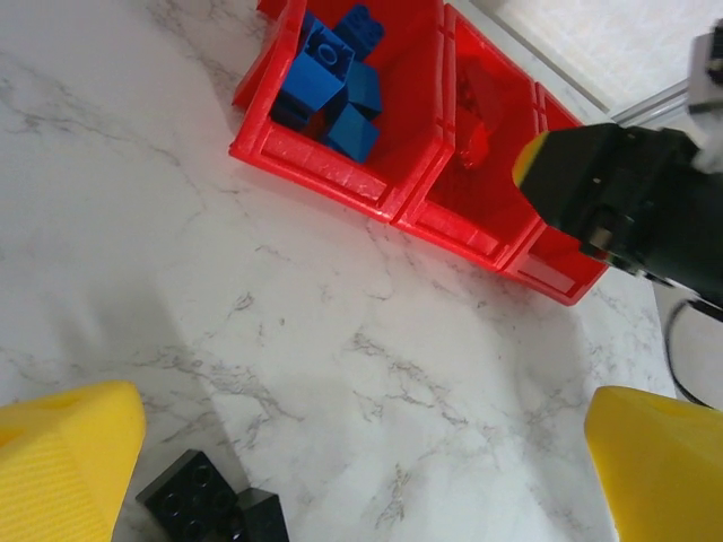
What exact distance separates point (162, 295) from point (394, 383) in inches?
6.60

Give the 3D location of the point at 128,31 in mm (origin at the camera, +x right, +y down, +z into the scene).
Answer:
(-139, -143, 263)

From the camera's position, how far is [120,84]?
252 mm

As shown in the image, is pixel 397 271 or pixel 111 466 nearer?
pixel 111 466

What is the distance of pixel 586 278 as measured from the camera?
1.402ft

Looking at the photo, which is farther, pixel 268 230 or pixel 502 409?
pixel 502 409

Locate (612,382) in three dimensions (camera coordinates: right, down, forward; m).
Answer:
(0.295, 0.132, 0.512)

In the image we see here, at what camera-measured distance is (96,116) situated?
23.9cm

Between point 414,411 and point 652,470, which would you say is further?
point 414,411

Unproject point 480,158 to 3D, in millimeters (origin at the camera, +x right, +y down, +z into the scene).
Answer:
(104, -95, 379)

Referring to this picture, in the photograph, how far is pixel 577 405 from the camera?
0.454 meters

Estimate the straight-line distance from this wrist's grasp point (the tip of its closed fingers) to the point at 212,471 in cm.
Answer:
14.9

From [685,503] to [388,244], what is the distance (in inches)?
11.21

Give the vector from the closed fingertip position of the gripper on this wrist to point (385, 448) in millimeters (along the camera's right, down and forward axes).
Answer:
(16, 91, 202)

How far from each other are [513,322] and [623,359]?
0.738ft

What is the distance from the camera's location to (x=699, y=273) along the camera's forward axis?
19.6 centimetres

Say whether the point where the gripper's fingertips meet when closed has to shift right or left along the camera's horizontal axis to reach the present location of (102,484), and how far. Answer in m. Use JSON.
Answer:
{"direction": "left", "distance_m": 0.049}

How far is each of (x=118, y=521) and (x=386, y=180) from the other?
240mm

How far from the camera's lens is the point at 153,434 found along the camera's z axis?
216 millimetres

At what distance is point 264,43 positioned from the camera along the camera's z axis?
29.7 centimetres

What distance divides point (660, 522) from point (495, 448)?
1.016 feet

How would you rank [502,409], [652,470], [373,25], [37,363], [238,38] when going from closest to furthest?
[652,470] < [37,363] < [238,38] < [373,25] < [502,409]

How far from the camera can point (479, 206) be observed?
39.6 cm

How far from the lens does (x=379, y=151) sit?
326 millimetres

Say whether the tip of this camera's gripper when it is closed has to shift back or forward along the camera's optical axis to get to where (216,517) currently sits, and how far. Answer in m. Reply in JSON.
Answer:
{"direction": "forward", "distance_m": 0.110}

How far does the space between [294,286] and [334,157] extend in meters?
0.086

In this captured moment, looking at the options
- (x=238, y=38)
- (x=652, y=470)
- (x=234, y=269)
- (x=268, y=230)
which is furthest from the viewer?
(x=238, y=38)
